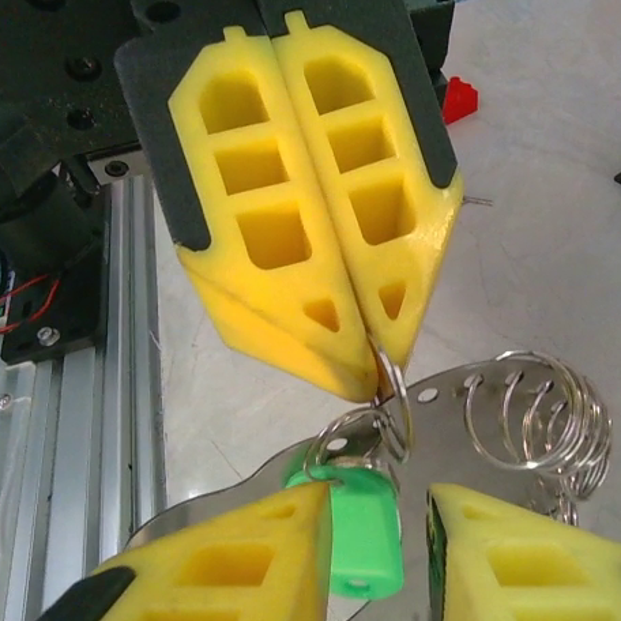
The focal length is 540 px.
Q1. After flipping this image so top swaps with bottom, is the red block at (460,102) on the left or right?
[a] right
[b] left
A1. [a]

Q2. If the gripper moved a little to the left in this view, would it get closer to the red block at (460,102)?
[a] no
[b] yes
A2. [a]

